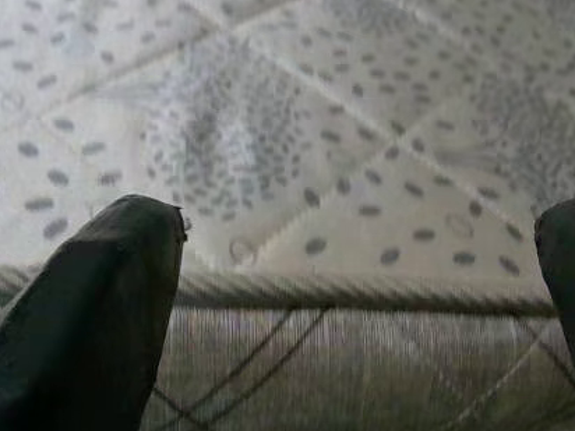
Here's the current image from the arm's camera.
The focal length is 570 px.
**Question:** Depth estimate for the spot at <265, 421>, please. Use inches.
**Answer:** I'd say 7.6 in.

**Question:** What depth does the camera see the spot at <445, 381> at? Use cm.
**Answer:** 19.7 cm, roughly.

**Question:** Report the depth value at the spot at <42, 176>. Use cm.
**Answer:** The depth is 20.0 cm.

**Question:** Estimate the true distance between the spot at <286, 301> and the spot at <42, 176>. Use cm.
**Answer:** Somewhere around 9.5 cm.

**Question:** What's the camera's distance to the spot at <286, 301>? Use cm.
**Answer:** It's about 18.6 cm away.

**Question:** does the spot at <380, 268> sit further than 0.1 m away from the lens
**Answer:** yes

